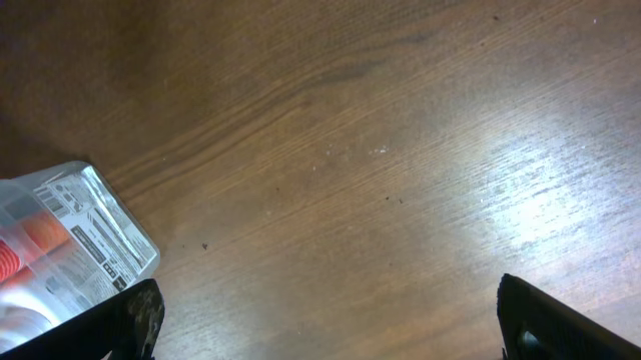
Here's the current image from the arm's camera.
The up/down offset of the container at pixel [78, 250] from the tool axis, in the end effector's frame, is 6.1 centimetres down.
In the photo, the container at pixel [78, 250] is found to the left of the gripper.
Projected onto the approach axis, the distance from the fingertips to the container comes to 10.2 centimetres.
